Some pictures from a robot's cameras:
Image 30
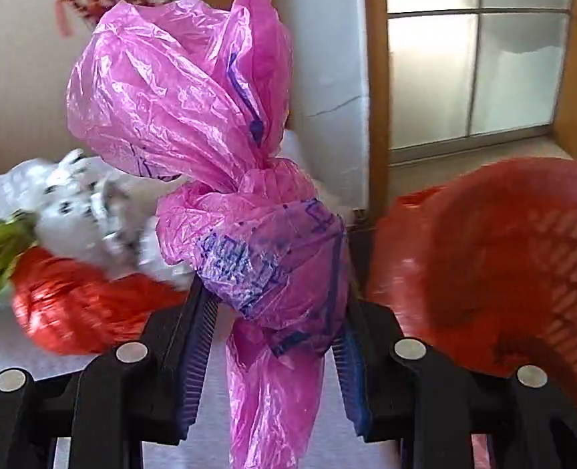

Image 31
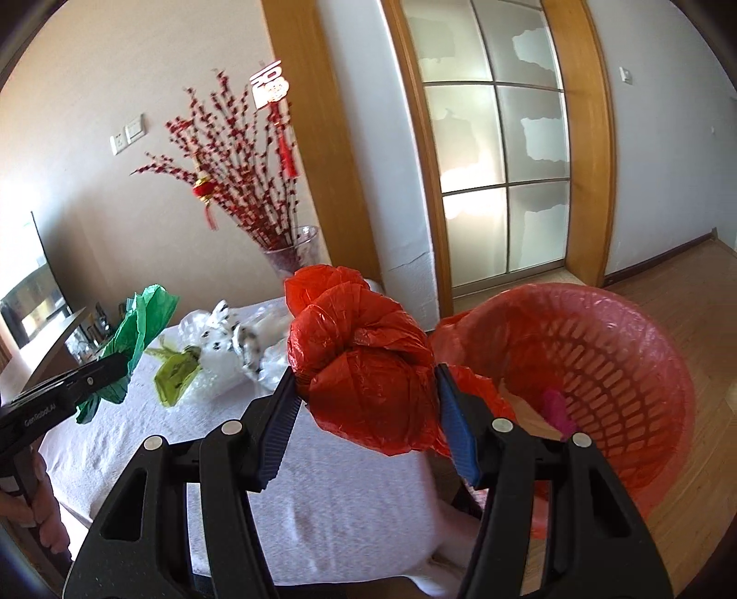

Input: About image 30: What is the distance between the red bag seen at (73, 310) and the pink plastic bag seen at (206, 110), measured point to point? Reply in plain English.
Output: approx 161mm
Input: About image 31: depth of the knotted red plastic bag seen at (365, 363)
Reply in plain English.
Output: The knotted red plastic bag seen at (365, 363) sits about 103mm away.
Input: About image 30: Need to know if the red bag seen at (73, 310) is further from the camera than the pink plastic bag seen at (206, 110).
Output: Yes
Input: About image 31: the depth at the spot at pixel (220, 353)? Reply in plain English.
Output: Its depth is about 259mm.
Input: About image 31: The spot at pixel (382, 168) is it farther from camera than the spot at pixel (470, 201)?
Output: No
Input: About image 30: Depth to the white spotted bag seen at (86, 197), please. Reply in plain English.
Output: The camera is 253mm from the white spotted bag seen at (86, 197).
